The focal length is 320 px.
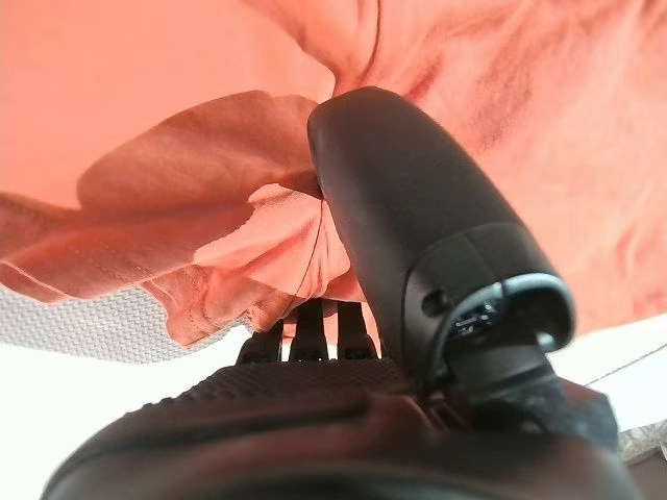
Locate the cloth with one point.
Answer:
[156,93]

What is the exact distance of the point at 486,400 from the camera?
49 mm

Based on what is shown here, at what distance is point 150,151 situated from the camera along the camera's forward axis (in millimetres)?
95

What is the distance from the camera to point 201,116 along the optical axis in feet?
0.308

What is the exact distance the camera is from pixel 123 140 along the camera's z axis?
9.4 cm

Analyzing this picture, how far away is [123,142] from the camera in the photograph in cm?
9.4

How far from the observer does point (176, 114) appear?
0.305 ft

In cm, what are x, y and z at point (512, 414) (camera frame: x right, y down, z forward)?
(2.7, 2.5, 4.8)

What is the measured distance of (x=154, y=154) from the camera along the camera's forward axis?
9.5 centimetres

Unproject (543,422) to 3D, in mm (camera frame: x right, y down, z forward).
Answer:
(32, 26, 48)

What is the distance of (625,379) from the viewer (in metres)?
0.527
